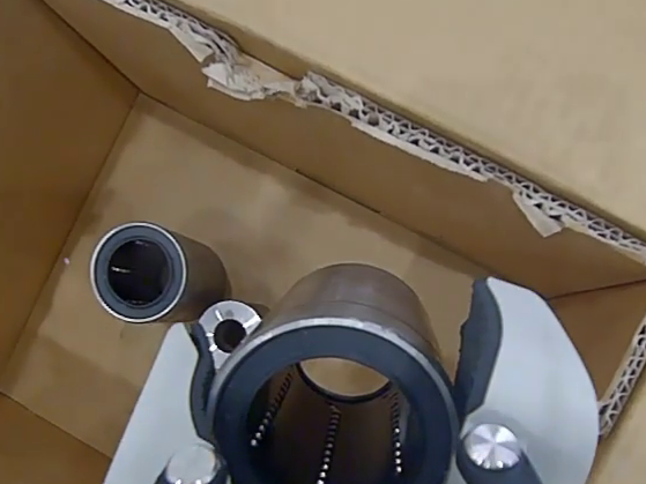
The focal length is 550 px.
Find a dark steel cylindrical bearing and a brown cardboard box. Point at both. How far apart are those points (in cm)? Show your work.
Dark steel cylindrical bearing: at (150, 275), depth ≈ 30.7 cm
Brown cardboard box: at (299, 5), depth ≈ 18.2 cm
Gap across the image ≈ 12.3 cm
Depth gap = 30.7 - 18.2 = 12.5 cm
Straight-line distance = √(gap across the image² + depth gap²) = √(12.3² + 12.5²) = 17.5 cm
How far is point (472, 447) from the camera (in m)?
0.084
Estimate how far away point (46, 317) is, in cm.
35.7
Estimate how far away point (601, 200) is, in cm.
17.3
